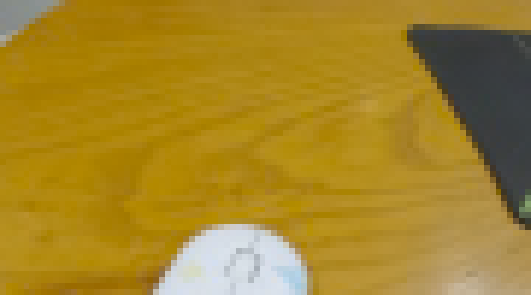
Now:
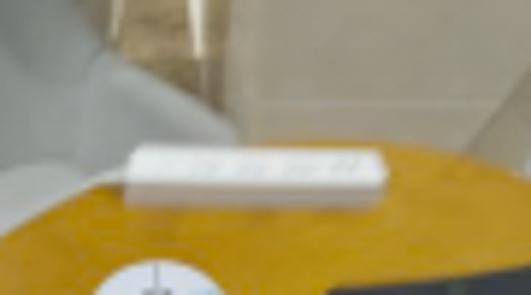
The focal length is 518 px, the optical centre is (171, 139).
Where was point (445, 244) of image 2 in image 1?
[495, 10]
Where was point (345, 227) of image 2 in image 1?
out of view
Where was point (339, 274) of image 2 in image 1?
[412, 19]
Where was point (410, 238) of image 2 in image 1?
[464, 2]
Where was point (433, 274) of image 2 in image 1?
[494, 27]
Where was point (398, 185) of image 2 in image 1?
out of view
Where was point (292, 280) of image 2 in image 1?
[371, 20]
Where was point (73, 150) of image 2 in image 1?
hidden
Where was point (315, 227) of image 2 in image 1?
out of view
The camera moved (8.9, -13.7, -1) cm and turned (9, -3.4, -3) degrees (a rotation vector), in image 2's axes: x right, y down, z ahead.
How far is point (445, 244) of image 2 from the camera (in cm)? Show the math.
Match in image 1: (495, 10)
Lens distortion: too large to triangulate
Depth by eye ~ 41.5 cm
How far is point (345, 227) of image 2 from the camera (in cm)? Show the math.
Match in image 1: out of view, so can't triangulate
Depth by eye ~ 43.9 cm
